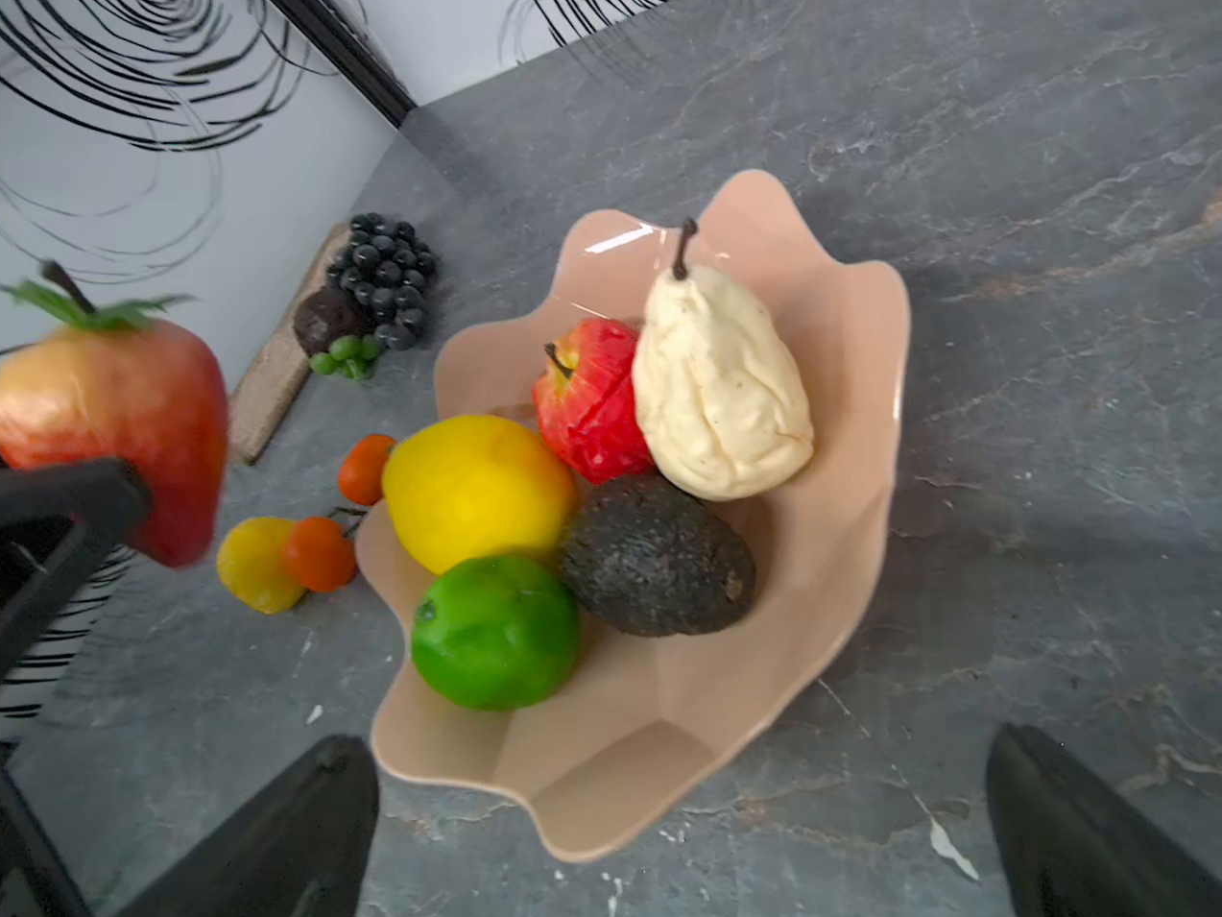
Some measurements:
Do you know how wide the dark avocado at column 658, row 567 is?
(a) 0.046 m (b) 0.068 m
b
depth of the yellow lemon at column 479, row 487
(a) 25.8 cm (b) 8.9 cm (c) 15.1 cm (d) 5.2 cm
a
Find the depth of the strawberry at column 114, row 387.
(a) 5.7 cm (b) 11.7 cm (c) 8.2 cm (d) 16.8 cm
d
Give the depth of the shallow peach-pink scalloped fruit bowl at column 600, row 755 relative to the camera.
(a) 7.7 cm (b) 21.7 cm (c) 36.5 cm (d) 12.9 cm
b
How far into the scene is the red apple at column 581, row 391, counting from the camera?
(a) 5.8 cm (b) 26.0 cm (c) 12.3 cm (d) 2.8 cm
b
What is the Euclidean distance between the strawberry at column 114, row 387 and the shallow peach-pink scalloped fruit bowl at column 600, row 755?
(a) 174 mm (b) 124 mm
a
